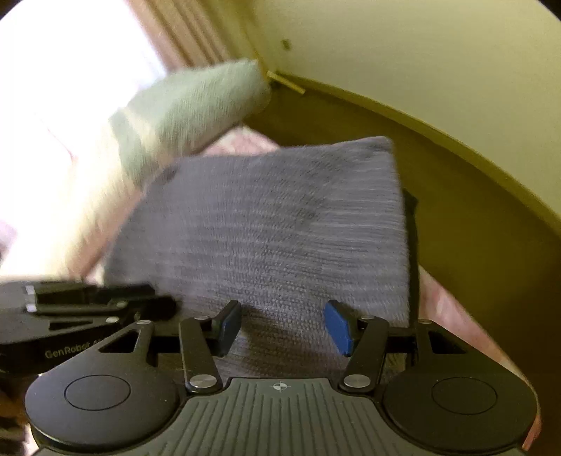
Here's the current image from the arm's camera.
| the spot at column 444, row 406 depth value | 3.9 cm |
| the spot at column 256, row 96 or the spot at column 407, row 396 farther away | The spot at column 256, row 96 |
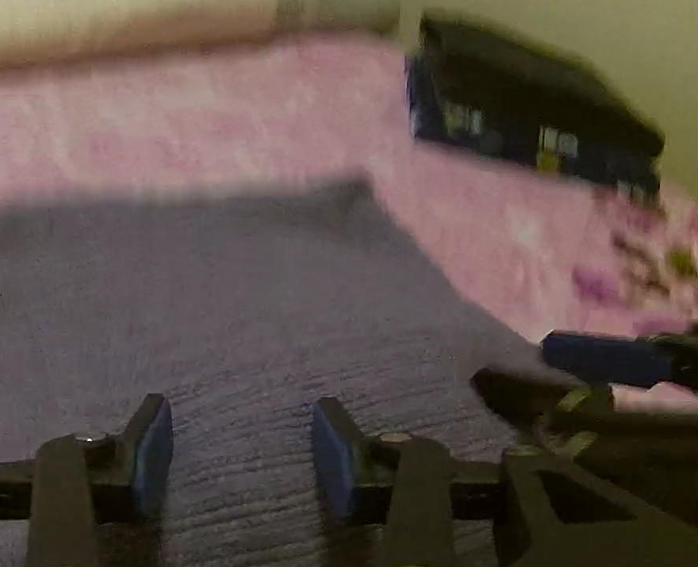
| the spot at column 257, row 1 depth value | 79.6 cm |
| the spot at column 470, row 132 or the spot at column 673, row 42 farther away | The spot at column 673, row 42 |
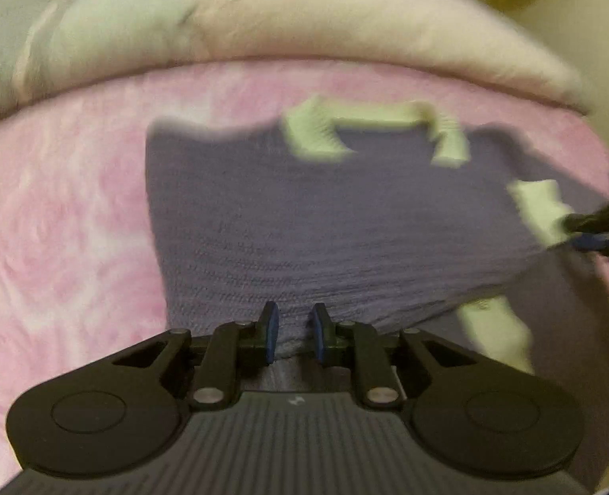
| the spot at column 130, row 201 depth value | 19.1 cm |
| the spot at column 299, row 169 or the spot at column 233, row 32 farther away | The spot at column 233, row 32 |
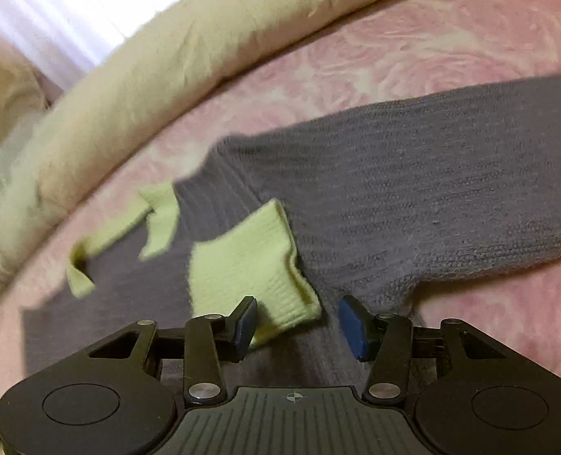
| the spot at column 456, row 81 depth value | 17.5 cm |
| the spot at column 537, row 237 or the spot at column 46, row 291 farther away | The spot at column 46, row 291 |
